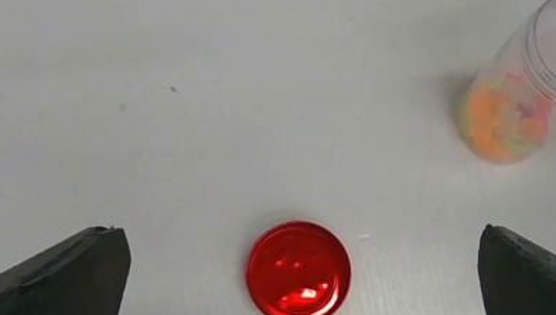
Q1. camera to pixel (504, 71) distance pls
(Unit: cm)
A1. I'd estimate 34.4 cm.

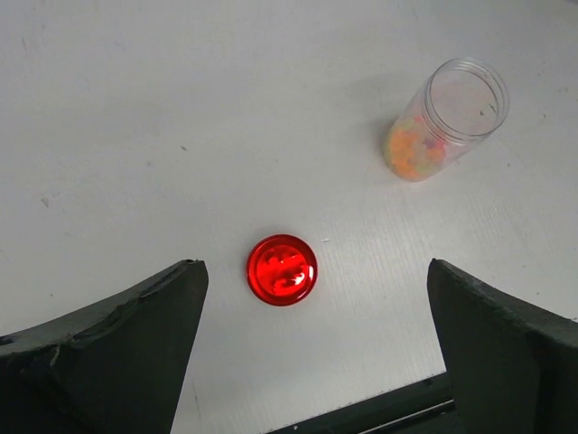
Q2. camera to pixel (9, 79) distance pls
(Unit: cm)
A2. I'd estimate 39.7 cm.

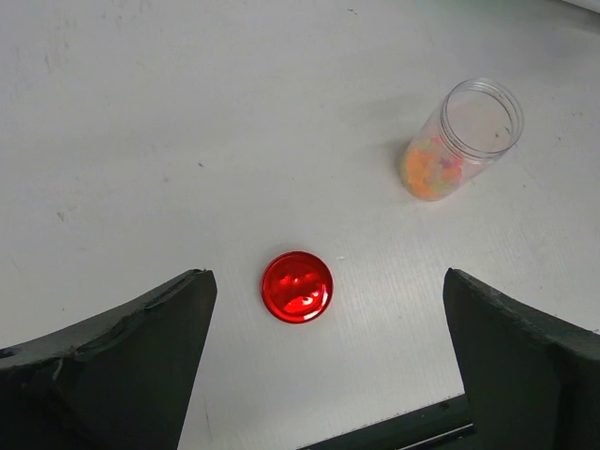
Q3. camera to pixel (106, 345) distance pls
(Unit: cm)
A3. I'd estimate 8.3 cm.

